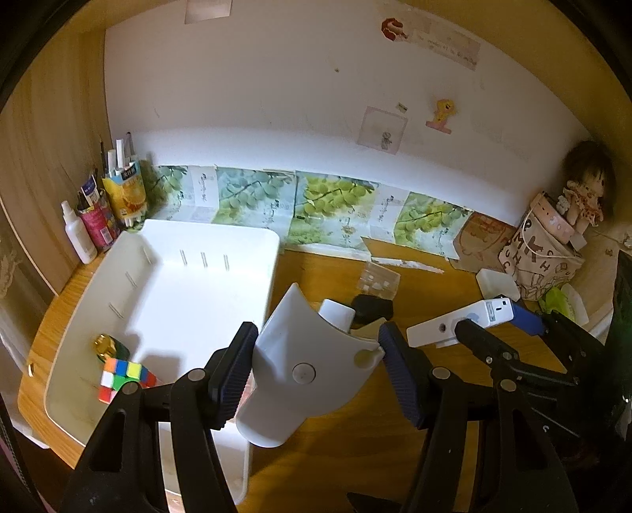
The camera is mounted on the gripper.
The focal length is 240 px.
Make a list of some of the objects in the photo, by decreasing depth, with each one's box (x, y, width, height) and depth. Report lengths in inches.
- yellow pouch: [103, 162, 44, 63]; 13.3 in
- black object: [351, 294, 42, 32]; 12.8 in

